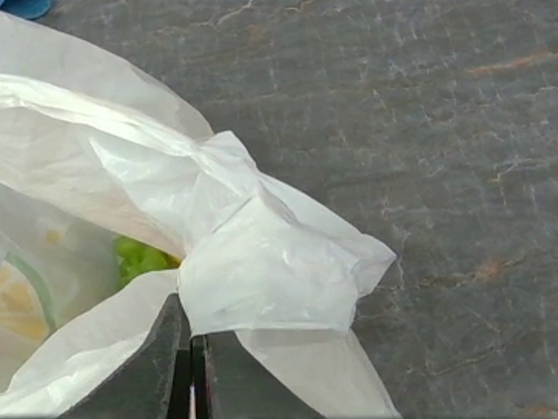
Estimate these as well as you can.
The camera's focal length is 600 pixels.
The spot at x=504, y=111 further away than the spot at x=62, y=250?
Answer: Yes
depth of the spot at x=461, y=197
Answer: 47.6 cm
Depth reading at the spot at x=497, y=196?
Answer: 47.4 cm
